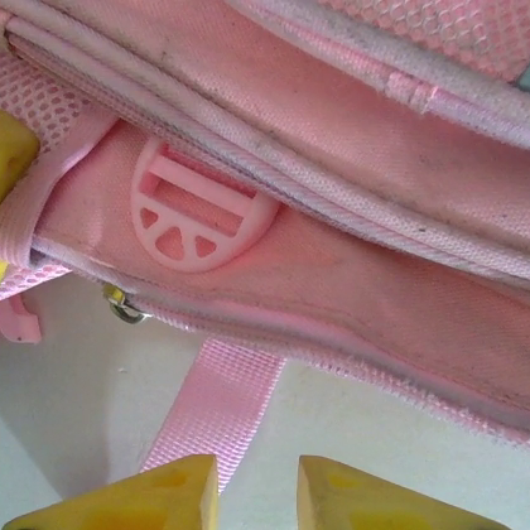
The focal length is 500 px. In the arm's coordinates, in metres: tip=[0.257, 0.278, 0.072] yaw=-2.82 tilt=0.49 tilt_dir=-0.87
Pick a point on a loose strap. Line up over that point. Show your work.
Loose strap: pixel (215, 410)
Where the gripper would land: (292, 412)
Gap right in the image: about -0.023 m
Gap up in the image: about 0.001 m
Image right, in the arm's axes = (cos(yaw), sin(yaw)) = (cos(-2.82), sin(-2.82)) = (-0.949, -0.316)
Image up, in the arm's axes = (-sin(yaw), cos(yaw)) = (0.316, -0.949)
Move = gap right * image right + gap up * image up = -0.023 * (-0.949, -0.316) + 0.001 * (0.316, -0.949) = (0.022, 0.006) m
Target = tip + move = (0.257, 0.278) + (0.022, 0.006) = (0.279, 0.284) m
Length of the move = sqrt(0.022^2 + 0.006^2) = 0.023 m
Lined up to begin with (within 0.02 m)? 0.023 >= 0.02, so no
